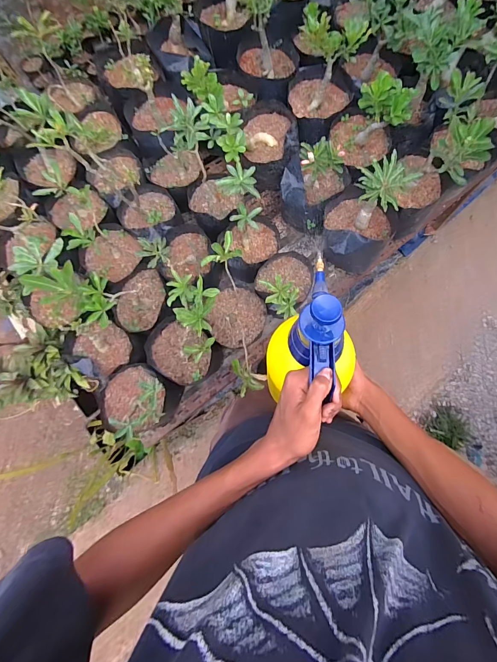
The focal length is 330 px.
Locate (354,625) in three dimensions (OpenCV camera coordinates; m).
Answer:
(0.071, 0.179, 0.244)

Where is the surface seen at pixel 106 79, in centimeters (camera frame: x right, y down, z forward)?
(-41.5, -75.4, 90.1)

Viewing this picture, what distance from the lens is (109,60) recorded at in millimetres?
923

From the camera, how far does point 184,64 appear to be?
2.974 ft

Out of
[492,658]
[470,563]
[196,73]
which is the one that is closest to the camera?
[492,658]

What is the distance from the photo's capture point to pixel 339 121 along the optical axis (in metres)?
0.844

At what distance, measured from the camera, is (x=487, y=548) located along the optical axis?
1.230 feet

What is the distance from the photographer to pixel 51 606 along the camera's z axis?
295 mm

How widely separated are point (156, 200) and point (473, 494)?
3.065 ft

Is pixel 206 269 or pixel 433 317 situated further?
pixel 433 317

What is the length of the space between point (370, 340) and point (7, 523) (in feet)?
5.355

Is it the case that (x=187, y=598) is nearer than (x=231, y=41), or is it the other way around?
(x=187, y=598)

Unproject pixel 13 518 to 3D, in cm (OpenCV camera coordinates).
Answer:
(-88.9, 67.7, 156.6)

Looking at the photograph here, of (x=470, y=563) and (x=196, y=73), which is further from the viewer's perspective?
(x=196, y=73)

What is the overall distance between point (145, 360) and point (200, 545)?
56.8cm

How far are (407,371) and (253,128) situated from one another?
3.946 ft

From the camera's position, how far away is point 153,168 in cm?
92.2

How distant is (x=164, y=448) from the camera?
1.138m

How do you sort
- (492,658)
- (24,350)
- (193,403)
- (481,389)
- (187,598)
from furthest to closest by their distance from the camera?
(481,389)
(193,403)
(24,350)
(187,598)
(492,658)

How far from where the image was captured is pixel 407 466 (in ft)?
1.582

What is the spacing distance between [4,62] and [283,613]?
93.78 inches

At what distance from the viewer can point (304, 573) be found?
0.279 meters

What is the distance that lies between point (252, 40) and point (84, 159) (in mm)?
603
